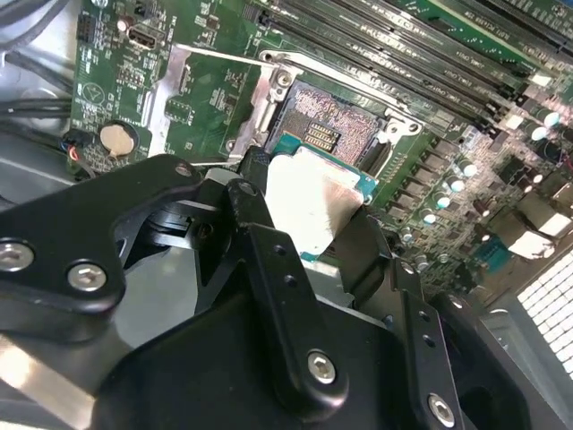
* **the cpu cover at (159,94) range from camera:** 20.3 cm
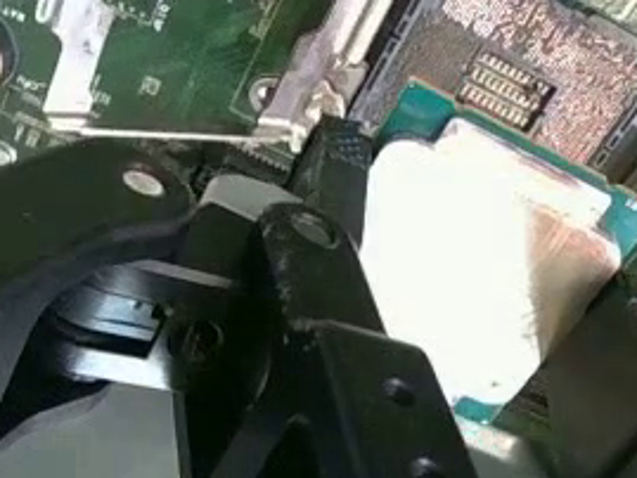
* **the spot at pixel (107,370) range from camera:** 10.3 cm
